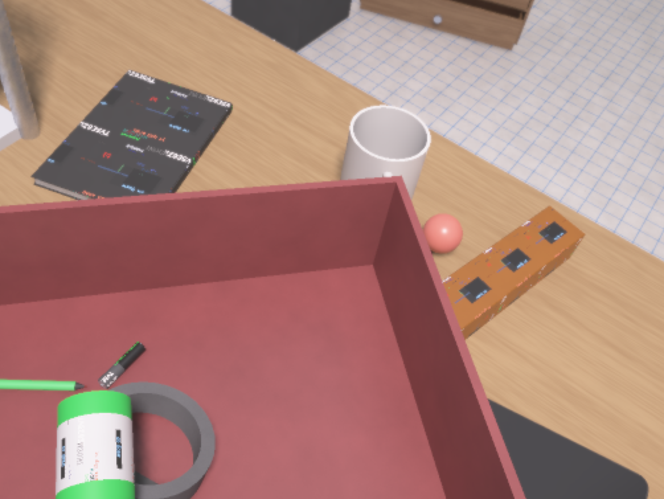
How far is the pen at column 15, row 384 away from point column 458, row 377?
34.0 cm.

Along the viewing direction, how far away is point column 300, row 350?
57.9 cm.

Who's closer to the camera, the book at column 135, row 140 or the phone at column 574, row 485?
The phone.

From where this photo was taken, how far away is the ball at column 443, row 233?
64.0 cm.

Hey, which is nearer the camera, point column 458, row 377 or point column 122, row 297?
Point column 458, row 377.

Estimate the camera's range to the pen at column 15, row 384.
52.3 cm.

